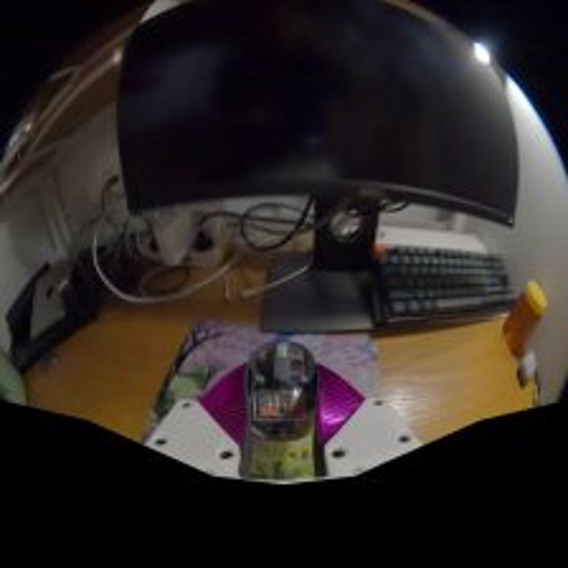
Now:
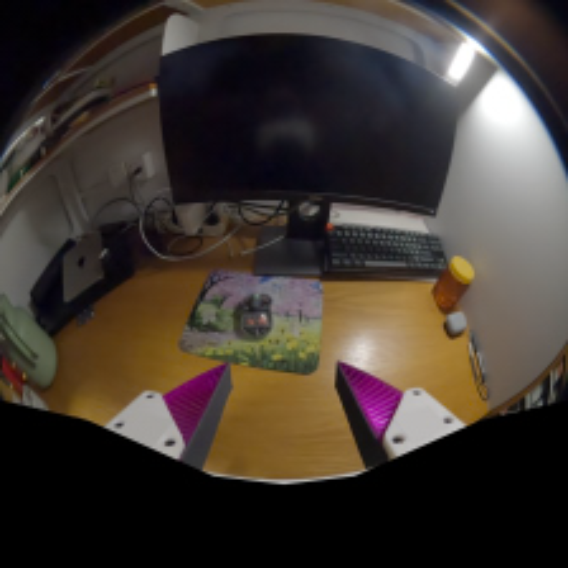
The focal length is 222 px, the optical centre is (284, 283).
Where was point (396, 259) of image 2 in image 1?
[470, 294]
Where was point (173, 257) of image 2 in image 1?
[145, 297]
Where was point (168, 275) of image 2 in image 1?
[137, 323]
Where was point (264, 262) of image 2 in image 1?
[280, 309]
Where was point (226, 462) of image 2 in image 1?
out of view
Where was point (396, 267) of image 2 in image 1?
[472, 305]
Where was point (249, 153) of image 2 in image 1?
[248, 107]
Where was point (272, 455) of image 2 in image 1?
out of view
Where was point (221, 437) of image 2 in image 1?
out of view
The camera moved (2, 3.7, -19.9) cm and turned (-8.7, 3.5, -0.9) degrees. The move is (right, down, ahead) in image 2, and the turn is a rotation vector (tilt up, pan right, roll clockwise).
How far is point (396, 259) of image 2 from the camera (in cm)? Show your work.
Match in image 1: (470, 294)
Lens distortion: too large to triangulate
Depth by eye ≈ 48.0 cm
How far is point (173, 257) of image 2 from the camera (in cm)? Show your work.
Match in image 1: (145, 297)
Lens distortion: too large to triangulate
Depth by eye ≈ 54.5 cm
